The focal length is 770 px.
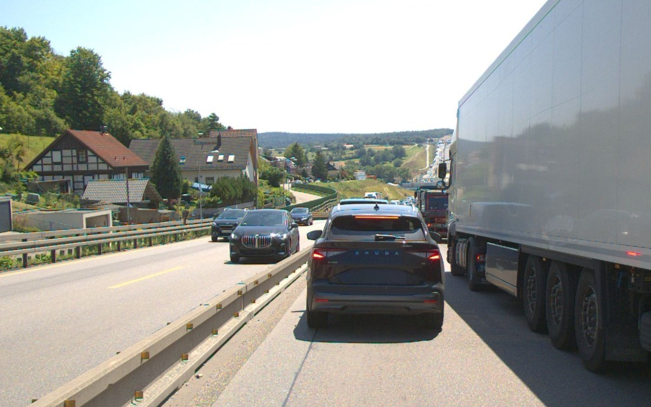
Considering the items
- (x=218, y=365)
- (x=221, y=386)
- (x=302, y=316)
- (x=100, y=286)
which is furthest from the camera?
(x=100, y=286)

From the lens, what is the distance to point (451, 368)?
7.60 m

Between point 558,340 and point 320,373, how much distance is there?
350 cm

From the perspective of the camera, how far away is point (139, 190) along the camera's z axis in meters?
81.3

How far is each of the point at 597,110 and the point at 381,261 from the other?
3.19 metres

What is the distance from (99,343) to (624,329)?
6.06m

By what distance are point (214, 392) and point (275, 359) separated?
1.39 metres

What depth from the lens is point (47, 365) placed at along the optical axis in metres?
8.14

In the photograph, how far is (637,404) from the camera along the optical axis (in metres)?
6.07

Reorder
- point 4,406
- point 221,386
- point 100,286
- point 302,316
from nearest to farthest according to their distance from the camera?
point 4,406 → point 221,386 → point 302,316 → point 100,286

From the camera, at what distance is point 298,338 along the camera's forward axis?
9.53 meters

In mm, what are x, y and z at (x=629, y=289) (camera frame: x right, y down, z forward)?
(2633, 711, 6537)

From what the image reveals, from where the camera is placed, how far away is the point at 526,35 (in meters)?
10.6

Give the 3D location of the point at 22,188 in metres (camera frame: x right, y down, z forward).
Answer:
(-29.96, -1.35, 79.47)

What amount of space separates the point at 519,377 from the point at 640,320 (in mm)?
1250

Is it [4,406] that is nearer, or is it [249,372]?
[4,406]

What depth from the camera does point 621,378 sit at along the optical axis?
22.5 feet

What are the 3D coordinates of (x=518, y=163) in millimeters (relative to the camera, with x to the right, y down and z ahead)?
(2755, -539, 10902)

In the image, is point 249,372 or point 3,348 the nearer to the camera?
point 249,372

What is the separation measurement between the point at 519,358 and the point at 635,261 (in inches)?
88.9

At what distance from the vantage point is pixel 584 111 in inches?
301

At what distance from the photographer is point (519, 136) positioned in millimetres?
10900

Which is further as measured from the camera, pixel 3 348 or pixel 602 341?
pixel 3 348
